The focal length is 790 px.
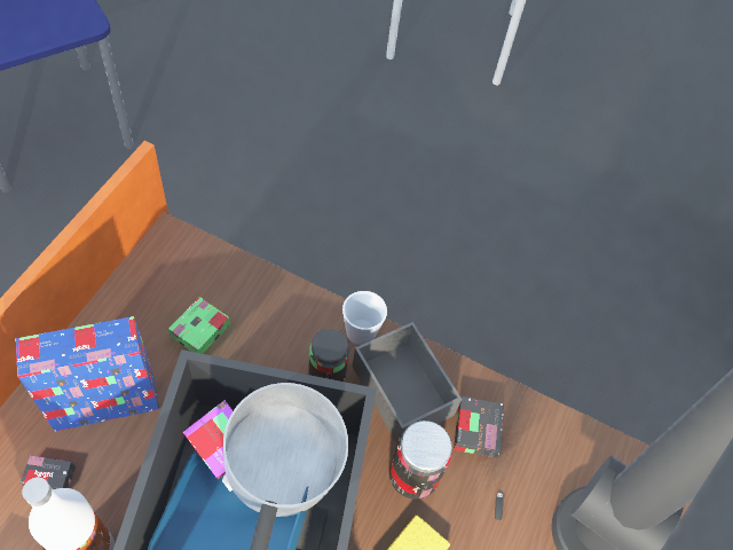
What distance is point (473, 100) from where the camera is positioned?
8.750 ft

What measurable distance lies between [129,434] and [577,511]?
70.9cm

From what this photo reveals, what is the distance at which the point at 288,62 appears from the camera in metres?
2.69

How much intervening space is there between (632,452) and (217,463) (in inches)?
27.52

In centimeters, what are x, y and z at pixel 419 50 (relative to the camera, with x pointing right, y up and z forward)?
(18.7, 79.0, 277.5)

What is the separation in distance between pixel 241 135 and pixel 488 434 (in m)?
1.51

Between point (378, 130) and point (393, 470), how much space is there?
1536 millimetres

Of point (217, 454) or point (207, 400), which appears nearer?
point (217, 454)

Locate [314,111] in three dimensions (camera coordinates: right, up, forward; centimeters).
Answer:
(-17.1, 53.5, 257.6)

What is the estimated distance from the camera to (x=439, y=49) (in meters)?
2.79

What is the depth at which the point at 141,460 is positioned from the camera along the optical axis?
49.56 inches

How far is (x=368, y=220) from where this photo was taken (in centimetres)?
235.8

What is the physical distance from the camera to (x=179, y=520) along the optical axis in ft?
3.76

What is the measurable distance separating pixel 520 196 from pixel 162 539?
5.458 feet

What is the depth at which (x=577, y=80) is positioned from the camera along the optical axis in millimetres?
2762

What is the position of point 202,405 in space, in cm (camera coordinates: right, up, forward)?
(-27.6, -21.8, 131.5)

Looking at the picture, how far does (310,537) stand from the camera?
3.855 feet

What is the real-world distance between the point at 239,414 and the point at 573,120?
191.2 centimetres

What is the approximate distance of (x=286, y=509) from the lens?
1048 millimetres
